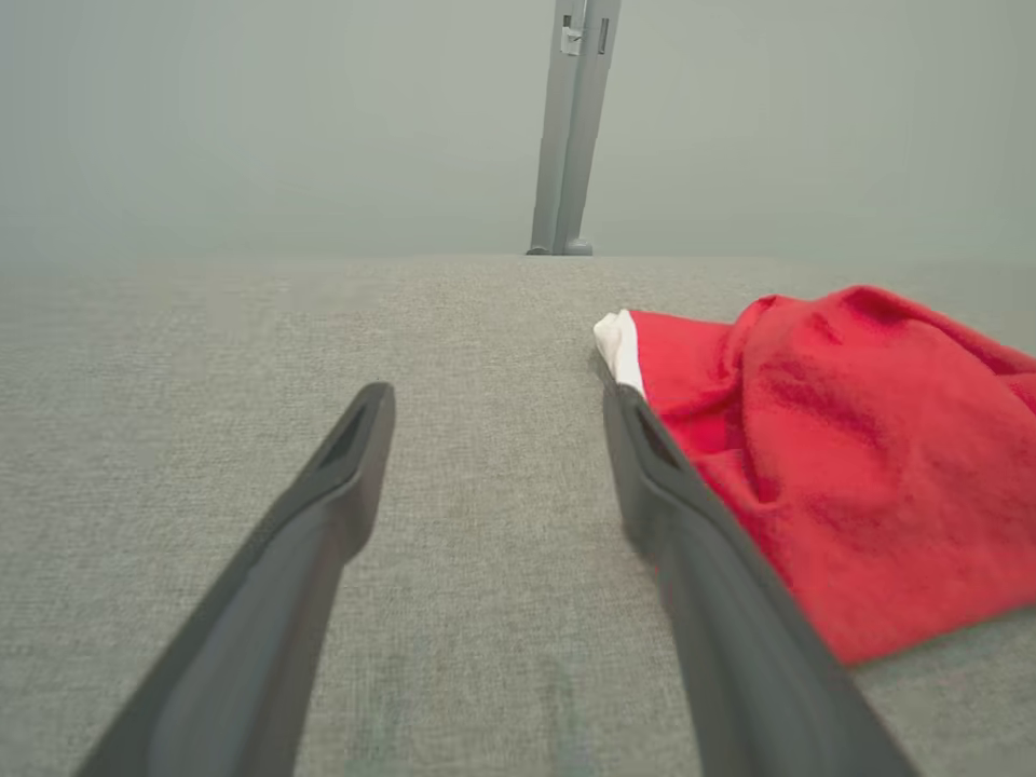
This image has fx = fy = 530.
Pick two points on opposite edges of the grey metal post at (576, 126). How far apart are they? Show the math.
Actual size ≈ 6.7 cm
Opposite edges: (543, 123), (597, 129)
Apparent size = √((597 − 543)² + (129 − 123)²) = 54 px
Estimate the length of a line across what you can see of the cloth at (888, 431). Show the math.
Actual size ≈ 11.7 cm
Opposite edges: (873, 288), (911, 644)
Apparent size = √((911 − 873)² + (644 − 288)²) = 358 px
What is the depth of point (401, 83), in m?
0.566
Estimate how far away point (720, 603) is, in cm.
6.5
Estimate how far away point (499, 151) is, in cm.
62.2
